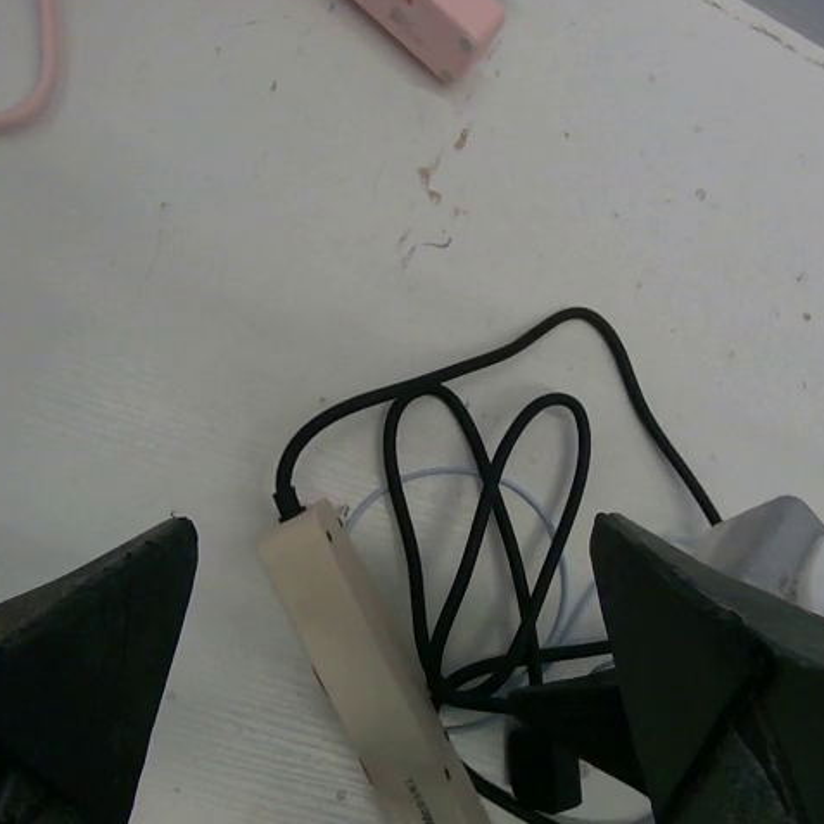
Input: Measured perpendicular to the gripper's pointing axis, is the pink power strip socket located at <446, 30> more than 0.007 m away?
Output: yep
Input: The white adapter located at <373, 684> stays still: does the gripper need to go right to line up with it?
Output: nope
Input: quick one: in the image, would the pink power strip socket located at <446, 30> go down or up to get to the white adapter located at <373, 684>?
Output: down
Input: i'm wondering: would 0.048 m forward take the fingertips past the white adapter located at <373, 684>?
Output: yep
